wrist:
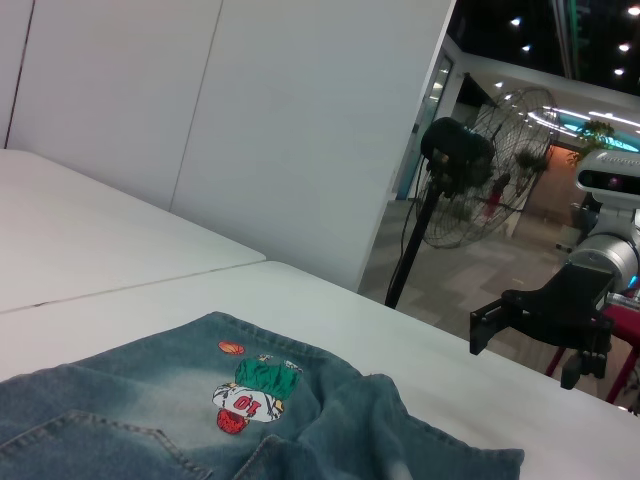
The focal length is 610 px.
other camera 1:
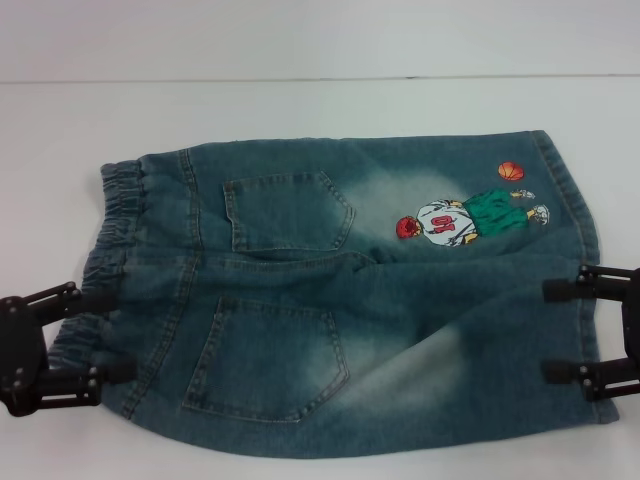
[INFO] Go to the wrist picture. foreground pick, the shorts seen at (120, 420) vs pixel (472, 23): The shorts seen at (120, 420).
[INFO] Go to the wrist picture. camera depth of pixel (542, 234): 4.762 m.
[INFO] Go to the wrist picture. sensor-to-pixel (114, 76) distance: 1.146 m.
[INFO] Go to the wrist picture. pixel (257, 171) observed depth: 1.070 m.
